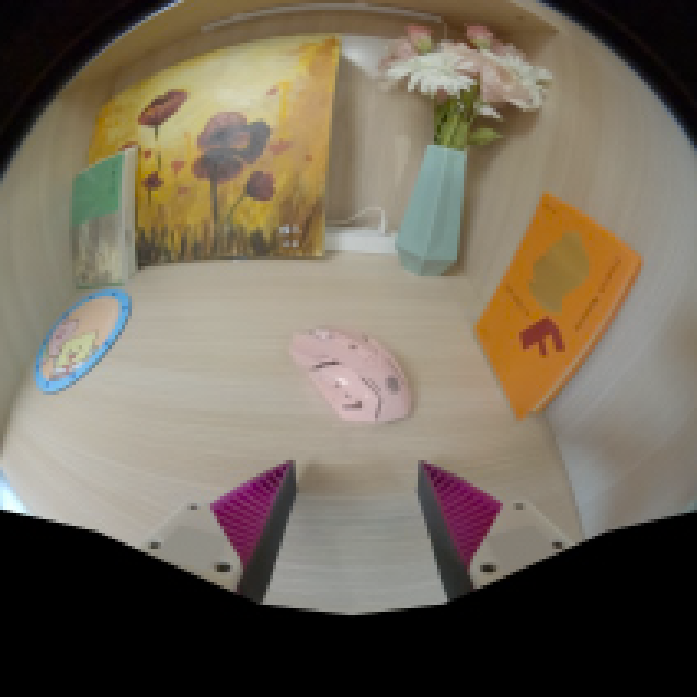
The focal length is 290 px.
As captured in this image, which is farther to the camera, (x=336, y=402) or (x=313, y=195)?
(x=313, y=195)

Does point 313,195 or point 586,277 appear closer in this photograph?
point 586,277

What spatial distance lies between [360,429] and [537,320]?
18.7 cm

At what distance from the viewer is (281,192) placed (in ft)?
1.162

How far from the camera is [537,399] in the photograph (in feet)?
0.711

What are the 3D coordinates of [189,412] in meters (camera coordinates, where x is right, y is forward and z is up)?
(-0.138, 0.217, -0.055)

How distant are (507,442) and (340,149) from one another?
0.477m

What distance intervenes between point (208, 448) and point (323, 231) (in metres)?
0.322

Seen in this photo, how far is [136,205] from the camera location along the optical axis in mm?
333

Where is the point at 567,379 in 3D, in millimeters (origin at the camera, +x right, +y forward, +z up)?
(197, 202, -27)

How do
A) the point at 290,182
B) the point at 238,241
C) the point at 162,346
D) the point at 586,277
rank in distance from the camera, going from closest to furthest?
1. the point at 586,277
2. the point at 162,346
3. the point at 290,182
4. the point at 238,241

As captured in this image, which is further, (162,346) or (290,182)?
(290,182)

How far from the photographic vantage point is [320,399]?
9.58 inches

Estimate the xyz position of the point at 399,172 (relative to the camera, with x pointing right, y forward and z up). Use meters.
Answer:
(0.086, 0.422, 0.303)

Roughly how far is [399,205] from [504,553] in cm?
51.2

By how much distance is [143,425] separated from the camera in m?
0.198

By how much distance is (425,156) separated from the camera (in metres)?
0.306

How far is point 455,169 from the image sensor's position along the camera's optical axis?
0.980 ft

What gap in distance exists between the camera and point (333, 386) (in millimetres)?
224

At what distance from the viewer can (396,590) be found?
0.132m

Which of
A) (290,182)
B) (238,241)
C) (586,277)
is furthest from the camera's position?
(238,241)

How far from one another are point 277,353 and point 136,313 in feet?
0.738

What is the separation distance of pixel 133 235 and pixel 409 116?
503 mm
